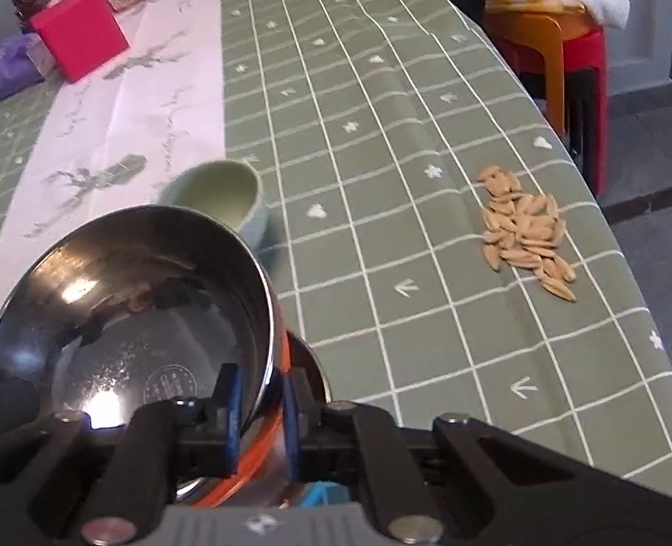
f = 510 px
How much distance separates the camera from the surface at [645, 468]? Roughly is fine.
0.24 metres
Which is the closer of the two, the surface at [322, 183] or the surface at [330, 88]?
the surface at [322, 183]
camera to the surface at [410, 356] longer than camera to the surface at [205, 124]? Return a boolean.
false
